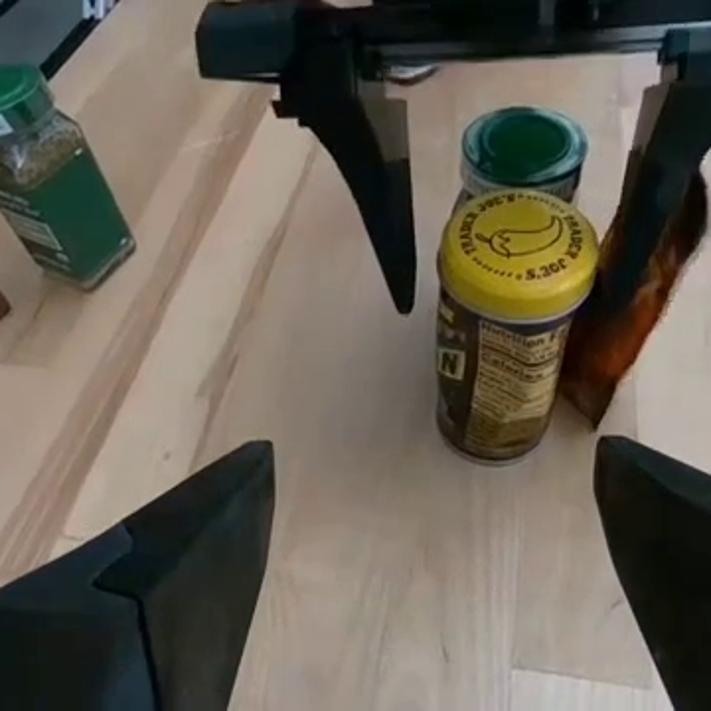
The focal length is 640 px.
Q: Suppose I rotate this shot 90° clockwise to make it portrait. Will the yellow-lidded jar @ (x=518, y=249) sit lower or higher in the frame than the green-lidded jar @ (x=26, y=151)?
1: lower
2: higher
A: 1
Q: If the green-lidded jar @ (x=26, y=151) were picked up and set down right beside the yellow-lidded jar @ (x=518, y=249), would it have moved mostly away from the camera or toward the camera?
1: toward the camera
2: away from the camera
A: 1
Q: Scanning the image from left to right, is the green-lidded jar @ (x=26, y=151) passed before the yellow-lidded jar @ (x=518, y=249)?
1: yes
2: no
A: 1
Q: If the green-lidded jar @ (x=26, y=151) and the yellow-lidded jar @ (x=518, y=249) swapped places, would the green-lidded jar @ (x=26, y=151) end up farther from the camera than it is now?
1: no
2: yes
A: 1
